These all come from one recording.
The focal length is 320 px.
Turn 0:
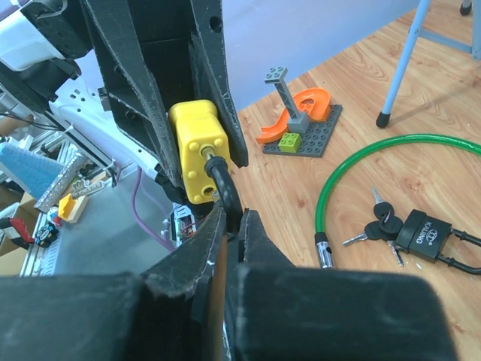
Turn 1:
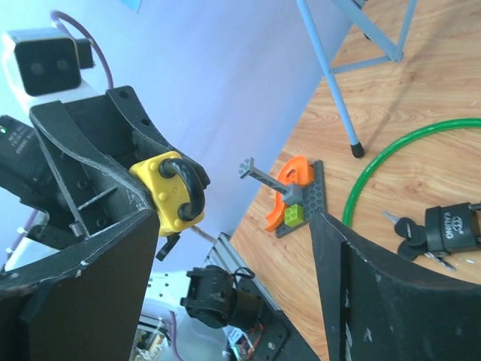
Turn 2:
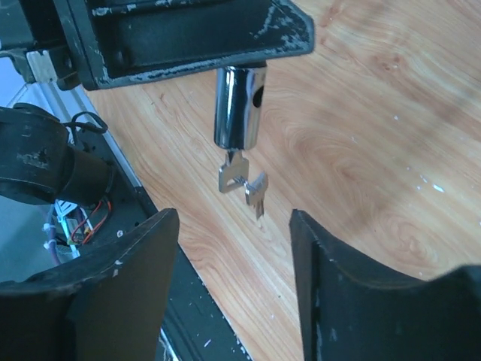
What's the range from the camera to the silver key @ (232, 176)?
16.2 centimeters
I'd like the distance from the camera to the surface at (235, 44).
12.1 centimeters
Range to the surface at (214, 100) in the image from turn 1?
79.2 centimeters
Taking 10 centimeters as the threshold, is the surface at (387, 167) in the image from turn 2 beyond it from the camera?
Yep
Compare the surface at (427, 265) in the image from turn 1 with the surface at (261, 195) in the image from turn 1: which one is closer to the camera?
The surface at (427, 265) in the image from turn 1
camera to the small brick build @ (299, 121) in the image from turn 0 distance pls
60.9 centimeters
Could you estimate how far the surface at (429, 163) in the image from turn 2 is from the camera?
25.9 centimeters
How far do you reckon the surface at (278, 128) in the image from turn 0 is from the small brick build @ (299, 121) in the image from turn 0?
4.9 centimeters
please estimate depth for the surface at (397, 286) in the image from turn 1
6.1 centimeters
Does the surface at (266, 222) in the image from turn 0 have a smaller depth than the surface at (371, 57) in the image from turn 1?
Yep
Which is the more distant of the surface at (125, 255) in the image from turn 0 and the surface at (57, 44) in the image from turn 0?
The surface at (125, 255) in the image from turn 0
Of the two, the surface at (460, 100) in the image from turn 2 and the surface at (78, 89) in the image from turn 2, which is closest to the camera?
The surface at (460, 100) in the image from turn 2
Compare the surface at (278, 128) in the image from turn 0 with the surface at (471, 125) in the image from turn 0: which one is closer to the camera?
The surface at (471, 125) in the image from turn 0
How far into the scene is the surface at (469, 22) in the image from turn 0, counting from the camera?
61.2 centimeters
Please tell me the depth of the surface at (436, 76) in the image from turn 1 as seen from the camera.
50.4 centimeters
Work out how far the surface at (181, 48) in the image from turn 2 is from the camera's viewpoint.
12.0 centimeters
